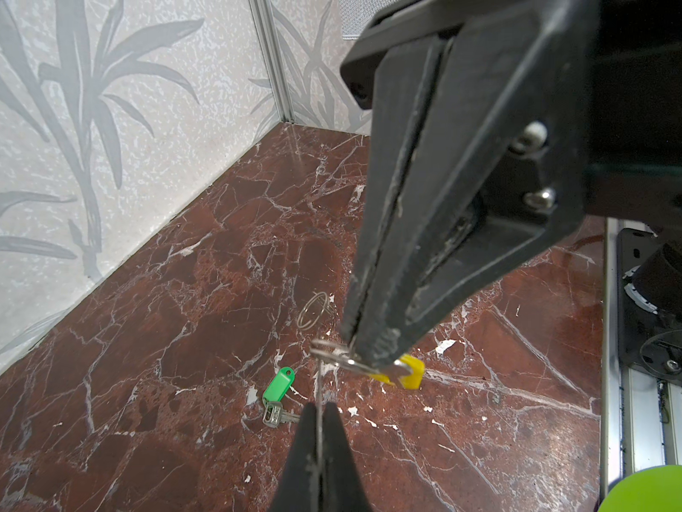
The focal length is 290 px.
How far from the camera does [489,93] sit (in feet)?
0.201

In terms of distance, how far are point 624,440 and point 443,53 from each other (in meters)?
0.388

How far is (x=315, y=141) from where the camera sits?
0.696 meters

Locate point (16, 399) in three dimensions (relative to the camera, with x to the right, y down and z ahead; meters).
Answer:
(-0.456, 0.188, 0.373)

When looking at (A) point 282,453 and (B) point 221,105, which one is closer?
(A) point 282,453

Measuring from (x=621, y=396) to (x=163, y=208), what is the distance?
0.759 m

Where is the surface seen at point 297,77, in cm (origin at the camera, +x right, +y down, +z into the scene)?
(-11.7, -44.1, 75.0)

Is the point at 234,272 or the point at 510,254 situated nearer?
the point at 510,254

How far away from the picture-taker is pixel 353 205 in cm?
53.8

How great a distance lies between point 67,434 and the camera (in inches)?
13.33

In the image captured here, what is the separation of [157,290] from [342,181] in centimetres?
38.9

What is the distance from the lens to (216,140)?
66.8cm

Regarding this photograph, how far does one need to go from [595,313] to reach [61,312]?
0.798m

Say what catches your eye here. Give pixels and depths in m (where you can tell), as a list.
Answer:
- yellow oblong plastic tag [408,374]
- red-brown marble floor [180,354]: 0.389 m
- green oblong plastic tag [278,389]: 0.345 m

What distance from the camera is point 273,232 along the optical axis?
0.519 metres

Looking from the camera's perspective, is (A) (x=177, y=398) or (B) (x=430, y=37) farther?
(A) (x=177, y=398)

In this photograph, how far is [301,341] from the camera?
0.385m

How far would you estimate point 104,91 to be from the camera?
45.5 centimetres
